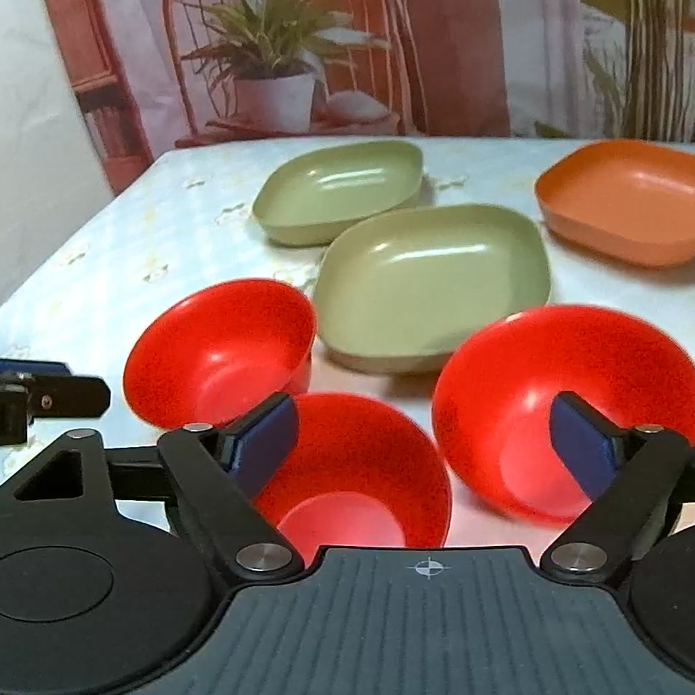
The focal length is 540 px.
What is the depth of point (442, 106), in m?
0.638
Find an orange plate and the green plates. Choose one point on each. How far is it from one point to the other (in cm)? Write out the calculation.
Orange plate: at (638, 200), depth ≈ 39.4 cm
Green plates: at (341, 190), depth ≈ 48.1 cm
Difference in the image plane ≈ 24.3 cm
Depth difference = 48.1 − 39.4 = 8.7 cm
Straight-line distance = √(difference in the image plane² + depth difference²) = √(24.3² + 8.7²) = 25.8 cm
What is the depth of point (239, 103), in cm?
72.9
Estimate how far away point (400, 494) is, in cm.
21.7
